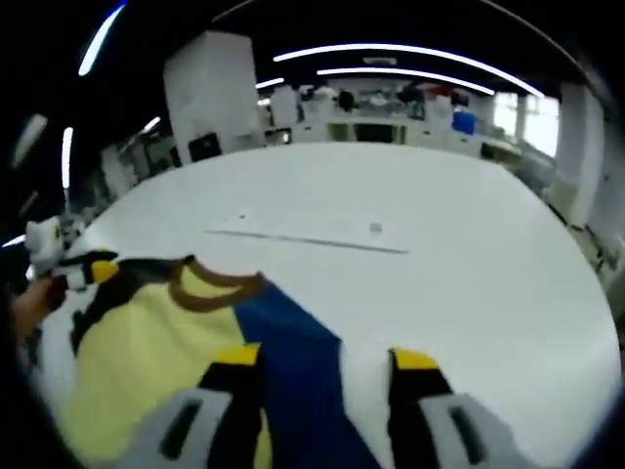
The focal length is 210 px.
**Question:** How far is the point at 341,375 from me, looking through this camera? (Unit: cm) No need to be exact.
**Answer:** It's roughly 12 centimeters from the lens.

**Question:** Give the depth of the point at 348,220 relative to the camera. (Unit: cm) No need to be exact.
**Answer:** Its depth is about 27 centimeters.

**Question:** Camera-to-point at 495,218 range? (Unit: cm) No need to be exact.
**Answer:** Somewhere near 25 centimeters.

**Question:** How far is the point at 252,348 from me, looking through this camera? (Unit: cm) No need to be exact.
**Answer:** I'd estimate 10 centimeters.

**Question:** Which would the camera see as farther away: the point at 216,199 or the point at 236,323?
**Answer:** The point at 216,199.

**Question:** Distance of the point at 171,223 from the lens? (Unit: cm) No need to be exact.
**Answer:** About 35 centimeters from the camera.

